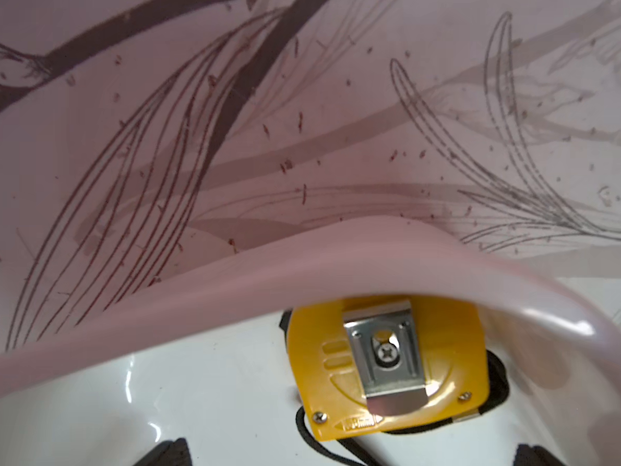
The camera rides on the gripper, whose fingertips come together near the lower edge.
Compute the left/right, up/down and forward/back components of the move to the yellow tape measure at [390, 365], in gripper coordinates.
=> Right 0.9 cm, up 2.1 cm, forward 1.2 cm
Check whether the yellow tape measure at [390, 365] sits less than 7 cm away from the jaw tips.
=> Yes
